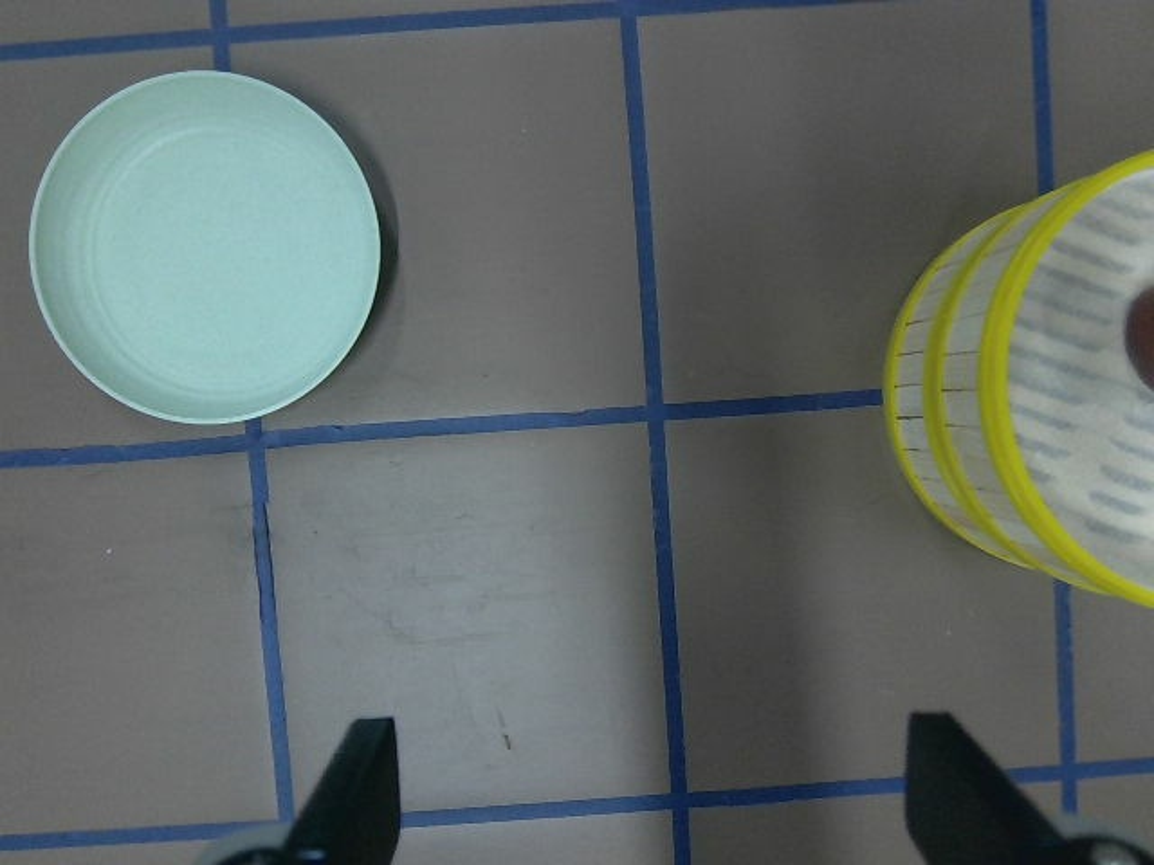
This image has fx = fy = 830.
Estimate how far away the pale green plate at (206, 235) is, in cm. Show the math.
Physical size ≈ 19.7 cm
Edges: (204, 72), (204, 422)
Size in pixels = 422 − 72 = 350 px
Distance = focal length × physical size ÷ size in pixels = 830 × 19.7 ÷ 350 = 46.7 cm
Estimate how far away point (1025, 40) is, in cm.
49.3
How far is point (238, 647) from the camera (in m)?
0.506
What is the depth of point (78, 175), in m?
0.478
